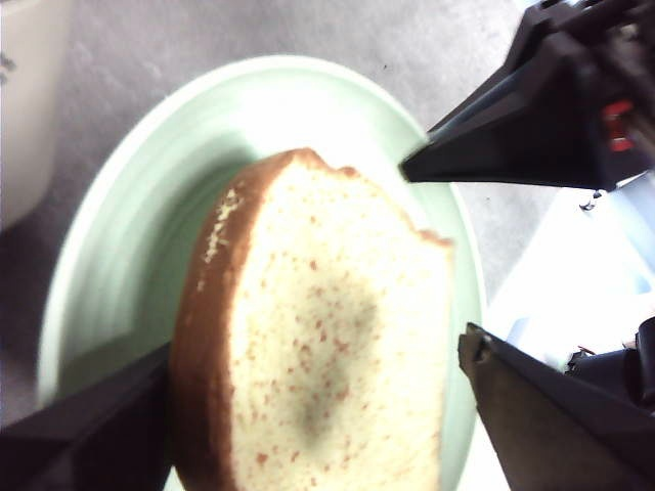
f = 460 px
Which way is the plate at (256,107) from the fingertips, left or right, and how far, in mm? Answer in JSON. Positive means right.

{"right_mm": -28}

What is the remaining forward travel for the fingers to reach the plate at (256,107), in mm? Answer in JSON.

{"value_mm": 58}

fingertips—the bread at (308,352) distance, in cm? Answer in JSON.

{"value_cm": 3.9}

